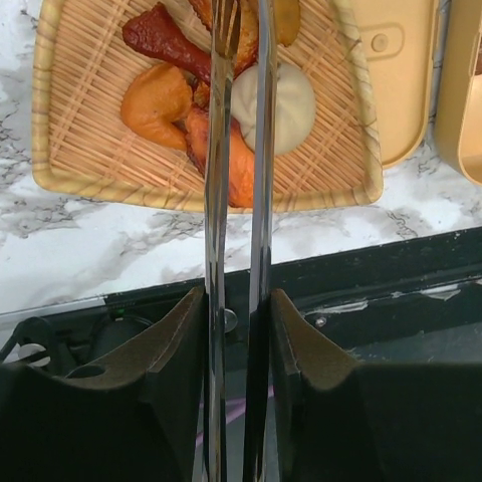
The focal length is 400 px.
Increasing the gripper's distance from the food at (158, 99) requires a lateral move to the right.
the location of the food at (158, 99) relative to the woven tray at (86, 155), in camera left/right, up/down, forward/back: 5.2 centimetres to the right, 3.1 centimetres up and 1.5 centimetres back
